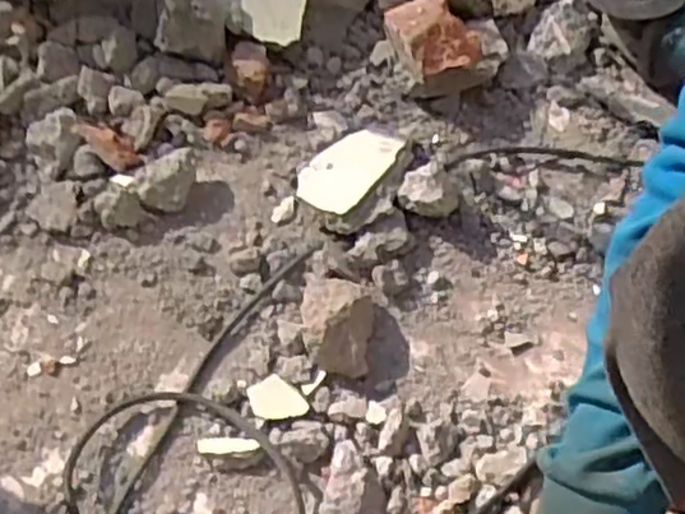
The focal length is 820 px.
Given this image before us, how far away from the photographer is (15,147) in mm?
746

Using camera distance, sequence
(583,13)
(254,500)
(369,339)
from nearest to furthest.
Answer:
(254,500)
(369,339)
(583,13)

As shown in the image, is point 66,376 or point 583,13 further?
point 583,13

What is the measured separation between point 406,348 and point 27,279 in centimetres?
31.8

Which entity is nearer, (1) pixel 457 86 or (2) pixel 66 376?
(2) pixel 66 376

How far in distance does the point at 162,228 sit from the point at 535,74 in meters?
0.375

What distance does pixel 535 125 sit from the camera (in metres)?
0.754

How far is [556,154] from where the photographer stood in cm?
72.7

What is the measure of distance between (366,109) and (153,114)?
7.71 inches

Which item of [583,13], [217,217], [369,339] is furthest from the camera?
[583,13]

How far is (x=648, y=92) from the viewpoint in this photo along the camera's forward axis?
2.506 feet

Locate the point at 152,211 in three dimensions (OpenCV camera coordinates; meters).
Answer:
(-0.163, -0.040, 0.701)

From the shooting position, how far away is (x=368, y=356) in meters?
0.647

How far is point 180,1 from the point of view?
2.409 ft

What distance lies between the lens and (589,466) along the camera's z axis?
398 millimetres

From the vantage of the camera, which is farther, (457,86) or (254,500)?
(457,86)

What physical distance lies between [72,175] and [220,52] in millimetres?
176

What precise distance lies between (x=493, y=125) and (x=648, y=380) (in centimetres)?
52.7

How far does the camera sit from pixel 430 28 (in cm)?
72.4

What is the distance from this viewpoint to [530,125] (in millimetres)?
753

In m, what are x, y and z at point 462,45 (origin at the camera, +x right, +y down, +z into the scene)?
(0.110, -0.193, 0.738)

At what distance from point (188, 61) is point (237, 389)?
1.060 feet

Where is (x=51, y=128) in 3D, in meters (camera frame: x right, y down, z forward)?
(-0.258, -0.114, 0.724)
